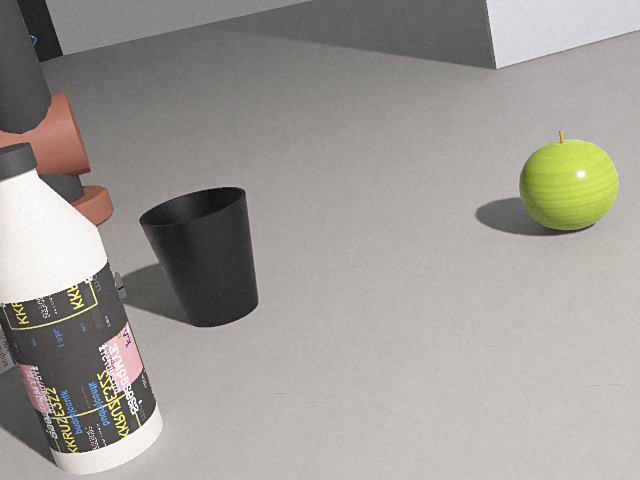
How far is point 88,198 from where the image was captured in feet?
3.323

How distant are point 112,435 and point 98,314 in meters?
0.074

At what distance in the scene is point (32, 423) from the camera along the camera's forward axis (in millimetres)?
552

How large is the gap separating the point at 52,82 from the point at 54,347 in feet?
10.992

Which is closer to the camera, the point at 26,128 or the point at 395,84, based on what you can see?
the point at 26,128

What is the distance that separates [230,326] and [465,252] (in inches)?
7.95

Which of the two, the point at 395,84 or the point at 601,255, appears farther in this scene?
the point at 395,84

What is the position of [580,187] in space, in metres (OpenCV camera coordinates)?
(0.200, -0.040, 0.613)

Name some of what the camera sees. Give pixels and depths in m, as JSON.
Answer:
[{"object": "cup", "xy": [206, 254], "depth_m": 0.606}]

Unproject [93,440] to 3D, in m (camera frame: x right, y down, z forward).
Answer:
(-0.133, 0.117, 0.467)

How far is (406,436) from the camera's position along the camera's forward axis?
1.435 feet

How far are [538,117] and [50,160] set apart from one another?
61.3 centimetres

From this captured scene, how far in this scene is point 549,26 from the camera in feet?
4.569

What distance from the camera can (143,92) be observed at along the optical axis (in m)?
2.333

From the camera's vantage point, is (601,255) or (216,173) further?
(216,173)

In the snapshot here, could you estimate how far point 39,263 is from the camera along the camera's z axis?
43.2 centimetres

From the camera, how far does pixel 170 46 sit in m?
4.017

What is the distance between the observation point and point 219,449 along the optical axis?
1.534 feet
